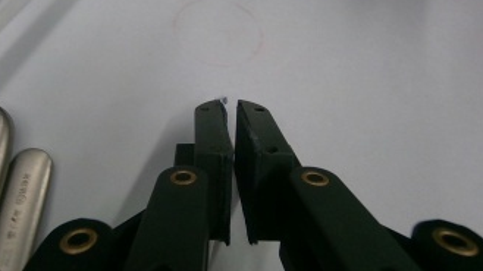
Point to the faint red circle, then give the depth in cm. Answer: (218, 32), 14 cm
